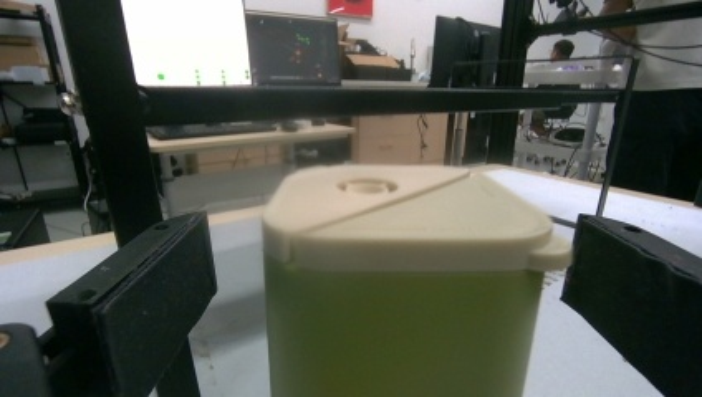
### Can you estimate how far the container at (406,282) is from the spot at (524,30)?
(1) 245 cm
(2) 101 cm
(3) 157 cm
3

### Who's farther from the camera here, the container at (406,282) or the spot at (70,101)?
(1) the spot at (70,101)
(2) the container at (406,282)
1

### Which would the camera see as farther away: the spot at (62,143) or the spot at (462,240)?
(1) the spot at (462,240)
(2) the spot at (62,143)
2

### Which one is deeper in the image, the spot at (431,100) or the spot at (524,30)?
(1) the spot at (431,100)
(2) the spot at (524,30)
2

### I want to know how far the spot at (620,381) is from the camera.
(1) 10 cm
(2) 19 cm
2

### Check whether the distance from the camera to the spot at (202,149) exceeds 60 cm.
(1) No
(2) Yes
2

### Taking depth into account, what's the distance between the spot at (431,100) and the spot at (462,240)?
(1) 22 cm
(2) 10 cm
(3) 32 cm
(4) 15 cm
4

